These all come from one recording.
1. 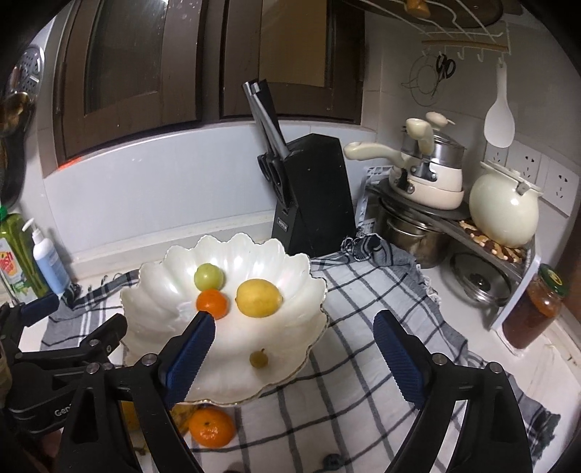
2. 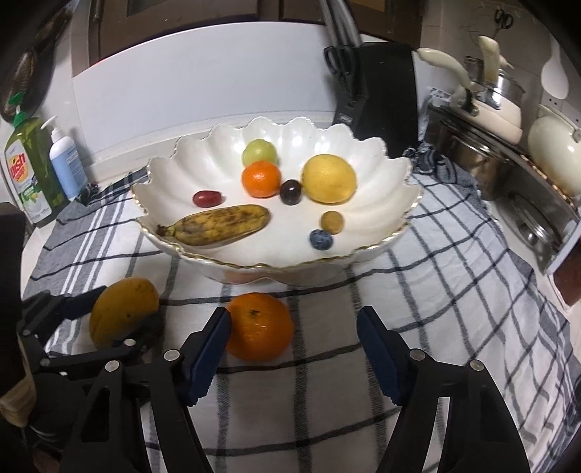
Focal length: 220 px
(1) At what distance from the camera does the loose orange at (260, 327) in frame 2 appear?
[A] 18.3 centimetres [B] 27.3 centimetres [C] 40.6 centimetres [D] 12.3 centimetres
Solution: D
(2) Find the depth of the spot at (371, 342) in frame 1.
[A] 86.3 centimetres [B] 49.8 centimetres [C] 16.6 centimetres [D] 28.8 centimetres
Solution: D
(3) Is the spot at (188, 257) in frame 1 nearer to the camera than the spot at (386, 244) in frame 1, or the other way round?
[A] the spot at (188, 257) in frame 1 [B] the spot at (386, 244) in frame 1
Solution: A
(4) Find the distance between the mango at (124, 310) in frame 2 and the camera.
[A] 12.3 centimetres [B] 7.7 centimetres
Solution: A
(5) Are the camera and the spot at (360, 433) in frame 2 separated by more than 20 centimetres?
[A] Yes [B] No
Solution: B
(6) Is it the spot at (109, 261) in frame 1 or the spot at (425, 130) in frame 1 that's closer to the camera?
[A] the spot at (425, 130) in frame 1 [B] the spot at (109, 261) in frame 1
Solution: A
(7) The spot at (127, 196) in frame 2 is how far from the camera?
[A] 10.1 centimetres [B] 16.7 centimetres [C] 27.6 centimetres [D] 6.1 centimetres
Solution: C
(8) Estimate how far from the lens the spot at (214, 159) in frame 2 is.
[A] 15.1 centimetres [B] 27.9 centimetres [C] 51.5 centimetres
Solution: B
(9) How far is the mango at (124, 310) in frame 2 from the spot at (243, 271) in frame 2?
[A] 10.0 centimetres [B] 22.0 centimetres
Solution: A
